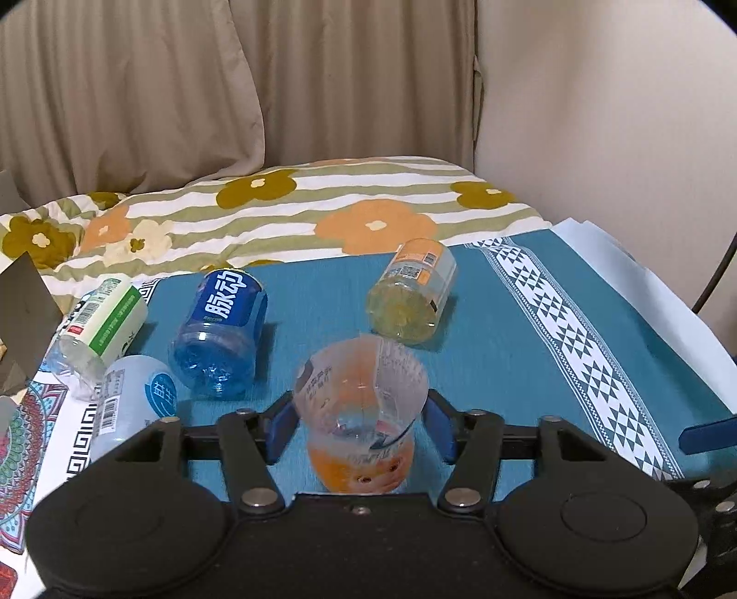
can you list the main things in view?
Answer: plastic bottles, black gripper, blue tablecloth, flowered quilt, curtain
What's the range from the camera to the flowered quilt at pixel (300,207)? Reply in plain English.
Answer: The estimated depth of the flowered quilt at pixel (300,207) from the camera is 873mm.
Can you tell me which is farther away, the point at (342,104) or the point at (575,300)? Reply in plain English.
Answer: Between the point at (342,104) and the point at (575,300), the more distant from the lens is the point at (342,104).
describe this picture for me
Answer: a black gripper holds a clear bottle over a blue patterned tablecloth with several bottles lying on it, and a striped flowery quilt and a beige curtain are behind.
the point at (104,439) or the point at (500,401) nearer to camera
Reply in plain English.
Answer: When the point at (104,439) and the point at (500,401) are compared by distance to the camera, the closer is the point at (104,439).
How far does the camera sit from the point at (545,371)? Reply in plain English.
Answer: In this image, the depth of the point at (545,371) is roughly 248mm.
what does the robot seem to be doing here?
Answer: it seems to be gripping a clear bottle above a table with other bottles lying on it.
